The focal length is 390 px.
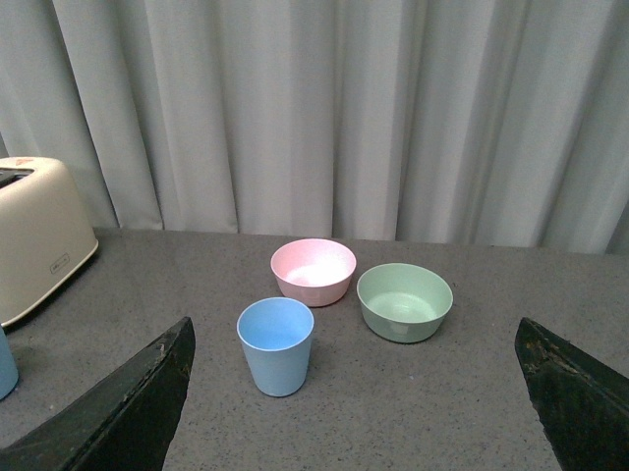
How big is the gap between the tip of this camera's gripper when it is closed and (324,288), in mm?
406

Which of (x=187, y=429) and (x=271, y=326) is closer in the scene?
(x=187, y=429)

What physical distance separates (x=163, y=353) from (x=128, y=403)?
0.045 ft

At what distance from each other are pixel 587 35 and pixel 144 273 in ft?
2.315

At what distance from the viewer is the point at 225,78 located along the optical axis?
584 millimetres

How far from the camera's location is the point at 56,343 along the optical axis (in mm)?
481

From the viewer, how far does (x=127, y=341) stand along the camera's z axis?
0.482 m

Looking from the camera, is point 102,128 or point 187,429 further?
point 102,128

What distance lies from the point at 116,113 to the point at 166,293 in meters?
0.284

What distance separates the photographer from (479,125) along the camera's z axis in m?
0.592

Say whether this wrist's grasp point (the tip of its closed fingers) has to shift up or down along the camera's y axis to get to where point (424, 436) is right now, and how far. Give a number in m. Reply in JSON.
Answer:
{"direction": "down", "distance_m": 0.165}

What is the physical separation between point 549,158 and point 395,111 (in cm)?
25.4

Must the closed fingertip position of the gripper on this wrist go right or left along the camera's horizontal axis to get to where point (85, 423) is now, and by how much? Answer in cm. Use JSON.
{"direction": "left", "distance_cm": 4.6}

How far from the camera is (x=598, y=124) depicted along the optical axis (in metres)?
0.591

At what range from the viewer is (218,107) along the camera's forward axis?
1.943ft

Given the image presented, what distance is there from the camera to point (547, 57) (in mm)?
545

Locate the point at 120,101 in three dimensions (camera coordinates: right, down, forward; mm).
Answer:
(-292, -209, 584)

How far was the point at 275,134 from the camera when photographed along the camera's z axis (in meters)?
0.607

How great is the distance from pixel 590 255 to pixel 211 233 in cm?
65.3

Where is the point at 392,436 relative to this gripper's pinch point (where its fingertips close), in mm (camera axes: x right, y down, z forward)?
(66, 165, 271)

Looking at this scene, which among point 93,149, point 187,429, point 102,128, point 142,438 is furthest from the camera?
point 93,149

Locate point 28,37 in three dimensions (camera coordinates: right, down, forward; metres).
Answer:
(-0.400, -0.284, 0.544)

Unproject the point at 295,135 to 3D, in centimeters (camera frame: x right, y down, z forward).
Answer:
(-3.0, -16.0, 59.9)

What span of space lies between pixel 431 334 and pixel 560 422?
0.411 m

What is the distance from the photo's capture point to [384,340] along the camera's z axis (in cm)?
48.1

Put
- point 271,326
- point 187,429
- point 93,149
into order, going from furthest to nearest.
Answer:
point 93,149, point 271,326, point 187,429

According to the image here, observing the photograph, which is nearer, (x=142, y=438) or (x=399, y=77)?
(x=142, y=438)
